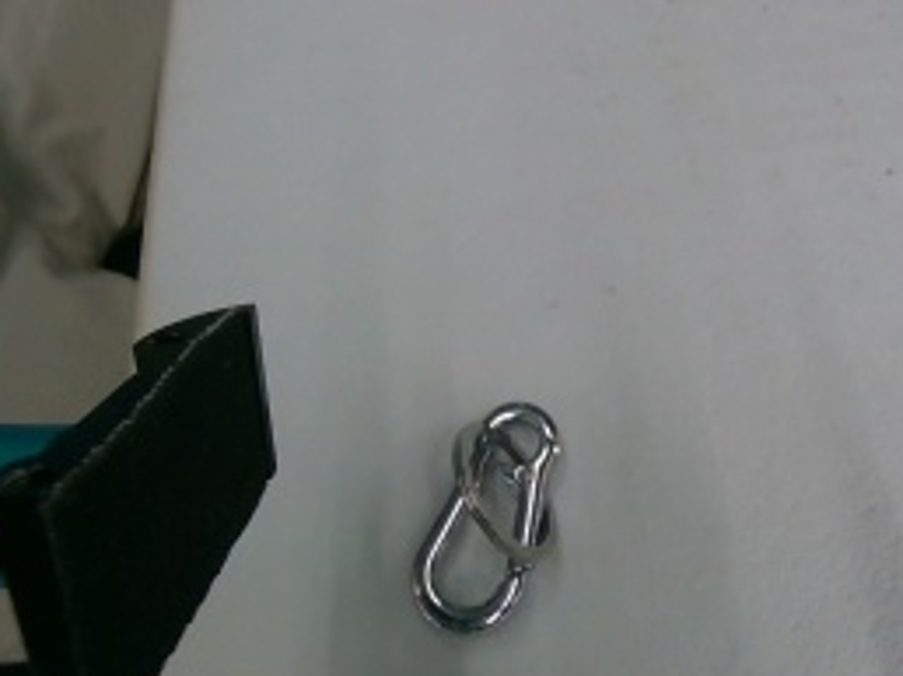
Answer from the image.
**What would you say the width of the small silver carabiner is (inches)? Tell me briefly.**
Roughly 0.9in.

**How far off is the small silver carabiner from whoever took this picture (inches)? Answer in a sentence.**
Its depth is about 6.5in.

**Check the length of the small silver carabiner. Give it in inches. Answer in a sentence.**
It's 1.9in long.

